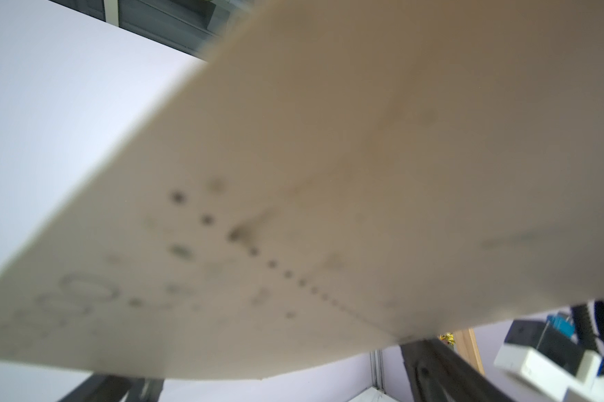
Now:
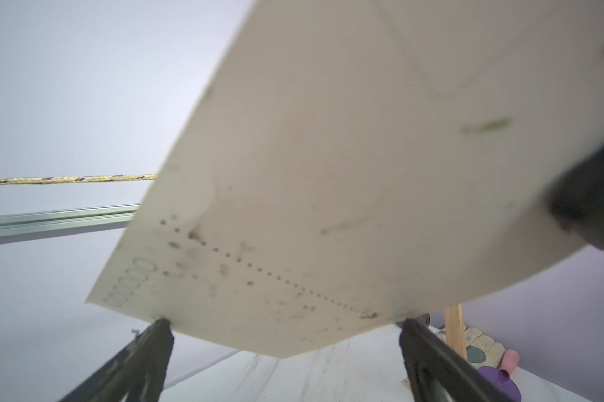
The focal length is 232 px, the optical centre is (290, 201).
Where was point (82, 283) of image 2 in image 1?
[62, 381]
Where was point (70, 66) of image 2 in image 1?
[99, 159]
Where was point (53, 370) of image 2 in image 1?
out of view
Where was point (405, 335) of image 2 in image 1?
on the gripper
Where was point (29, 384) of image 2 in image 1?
out of view
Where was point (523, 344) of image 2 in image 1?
out of view
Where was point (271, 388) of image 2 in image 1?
out of view
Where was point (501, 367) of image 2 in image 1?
out of view
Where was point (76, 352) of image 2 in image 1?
out of view
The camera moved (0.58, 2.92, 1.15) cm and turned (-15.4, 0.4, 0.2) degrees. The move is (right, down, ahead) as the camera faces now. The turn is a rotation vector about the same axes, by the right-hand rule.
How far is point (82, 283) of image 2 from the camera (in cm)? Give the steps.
Same point in image 1: (62, 381)
Lens distortion: small, but non-square pixels can throw off triangulation
Depth: about 45.1 cm
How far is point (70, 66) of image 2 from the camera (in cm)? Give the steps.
Same point in image 1: (99, 159)
Lens distortion: small, but non-square pixels can throw off triangulation
Depth: about 42.0 cm
